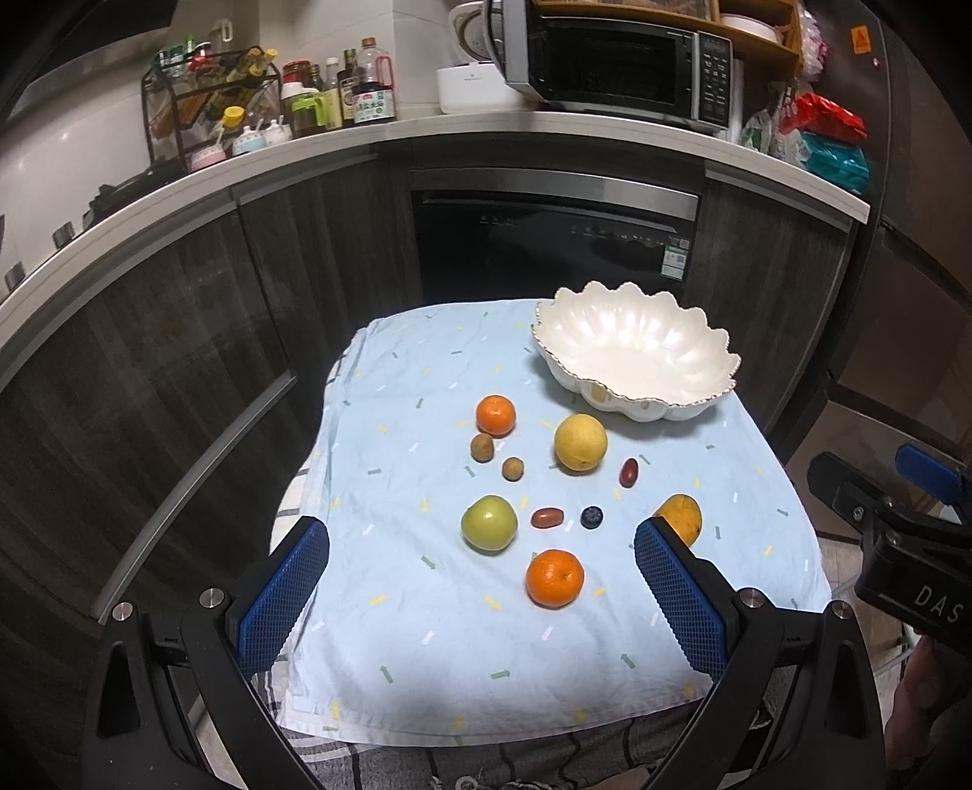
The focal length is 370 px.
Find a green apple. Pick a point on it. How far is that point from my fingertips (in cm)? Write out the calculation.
Where the fingertips would meet: at (480, 510), depth ≈ 13.1 cm
Green apple: at (491, 519), depth ≈ 29.5 cm
Forward = object depth − fingertip depth = 29.5 − 13.1 = 16.4 cm
Right of the fingertips ≈ 0.8 cm
Down from the fingertips ≈ 5.2 cm
Total distance = √(forward² + right² + down²) = √(16.4² + 0.8² + 5.2²) = 17.2 cm
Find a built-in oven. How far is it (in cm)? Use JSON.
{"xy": [494, 231], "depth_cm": 70.3}
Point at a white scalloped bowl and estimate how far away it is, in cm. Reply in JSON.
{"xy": [643, 358], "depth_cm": 50.3}
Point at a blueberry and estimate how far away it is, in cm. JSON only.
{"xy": [592, 516], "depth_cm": 32.6}
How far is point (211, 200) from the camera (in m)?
0.349
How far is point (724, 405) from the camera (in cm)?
42.3
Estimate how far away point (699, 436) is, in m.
0.395
